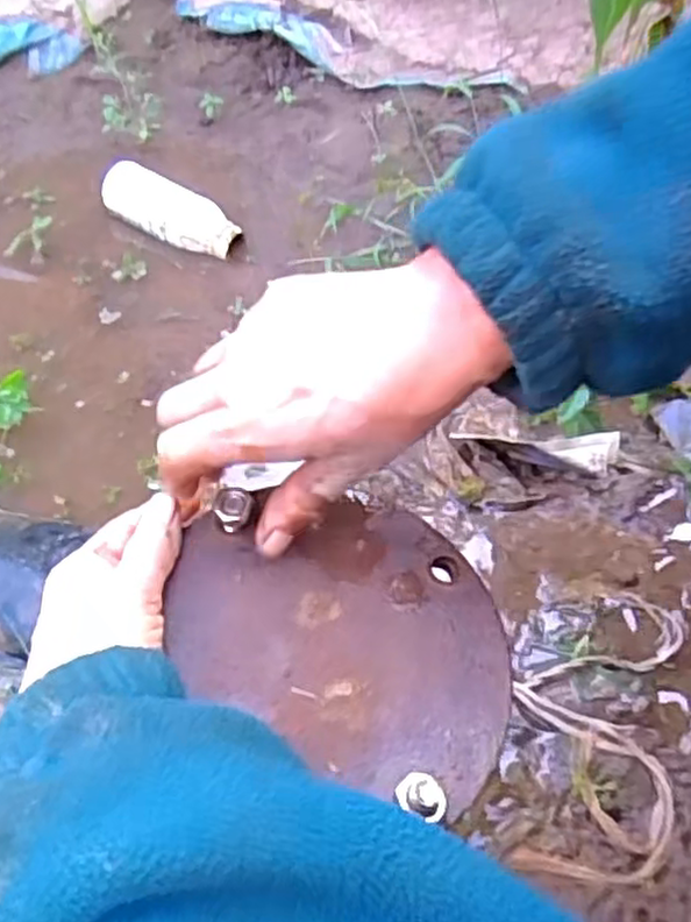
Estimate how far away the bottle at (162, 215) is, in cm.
97.9
